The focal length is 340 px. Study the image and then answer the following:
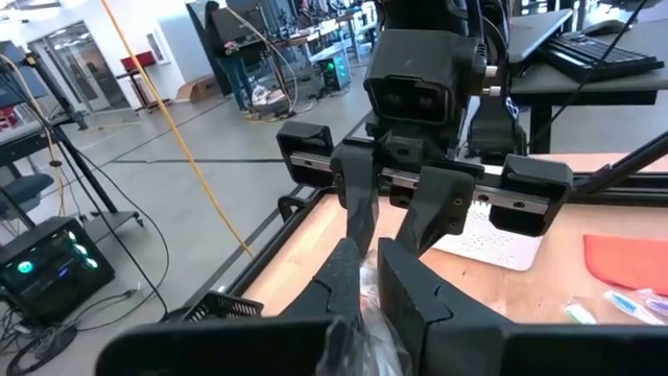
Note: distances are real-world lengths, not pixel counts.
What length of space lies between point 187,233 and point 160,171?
1666mm

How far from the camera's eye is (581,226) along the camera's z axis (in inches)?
20.12

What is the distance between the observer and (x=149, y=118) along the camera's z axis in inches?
238.09

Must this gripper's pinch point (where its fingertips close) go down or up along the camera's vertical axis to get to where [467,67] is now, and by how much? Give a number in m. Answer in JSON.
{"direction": "up", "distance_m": 0.082}

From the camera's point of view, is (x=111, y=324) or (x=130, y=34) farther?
(x=130, y=34)

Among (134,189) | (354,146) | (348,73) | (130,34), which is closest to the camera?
(354,146)

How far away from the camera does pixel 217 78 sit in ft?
19.453

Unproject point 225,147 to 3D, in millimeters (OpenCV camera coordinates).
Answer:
(-1299, -511, 3960)

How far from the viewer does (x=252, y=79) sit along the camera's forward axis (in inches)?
188.74

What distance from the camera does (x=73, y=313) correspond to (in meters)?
2.037

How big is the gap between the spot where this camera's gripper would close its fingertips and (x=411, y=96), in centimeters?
11.0

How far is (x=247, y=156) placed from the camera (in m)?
3.587

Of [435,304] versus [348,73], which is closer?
[435,304]

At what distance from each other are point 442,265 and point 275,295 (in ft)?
0.876

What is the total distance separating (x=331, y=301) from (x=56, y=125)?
2.862 metres

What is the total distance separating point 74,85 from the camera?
5721 millimetres

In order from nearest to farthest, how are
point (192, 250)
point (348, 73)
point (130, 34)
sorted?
point (192, 250)
point (348, 73)
point (130, 34)

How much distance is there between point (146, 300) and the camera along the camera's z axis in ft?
6.467

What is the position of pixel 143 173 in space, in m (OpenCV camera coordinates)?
(-2.227, -0.202, 3.872)

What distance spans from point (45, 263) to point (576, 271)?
99.60 inches

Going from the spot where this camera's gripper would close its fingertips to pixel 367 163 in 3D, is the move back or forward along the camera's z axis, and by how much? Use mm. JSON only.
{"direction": "forward", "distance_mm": 97}

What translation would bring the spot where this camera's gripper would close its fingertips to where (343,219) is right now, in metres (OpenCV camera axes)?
(0.004, 0.038, 0.569)

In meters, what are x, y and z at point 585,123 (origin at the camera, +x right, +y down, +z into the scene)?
(1.776, -0.484, 2.394)

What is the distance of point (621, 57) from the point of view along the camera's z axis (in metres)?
0.779

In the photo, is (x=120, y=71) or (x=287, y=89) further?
(x=120, y=71)

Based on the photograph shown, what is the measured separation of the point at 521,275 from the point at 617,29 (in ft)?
3.408

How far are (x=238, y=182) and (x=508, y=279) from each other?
284.0cm
